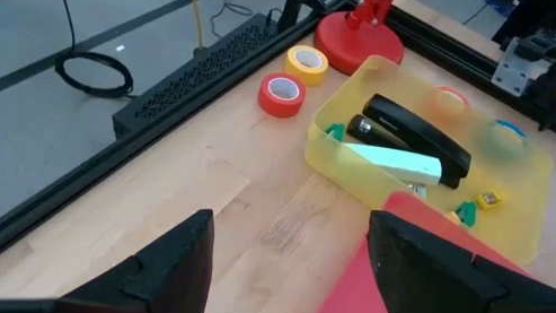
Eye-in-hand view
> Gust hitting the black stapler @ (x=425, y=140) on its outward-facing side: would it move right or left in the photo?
left
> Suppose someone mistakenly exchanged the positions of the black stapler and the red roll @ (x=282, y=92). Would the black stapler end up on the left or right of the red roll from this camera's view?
left
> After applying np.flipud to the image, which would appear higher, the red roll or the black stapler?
the black stapler
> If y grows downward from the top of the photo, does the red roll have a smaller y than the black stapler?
yes
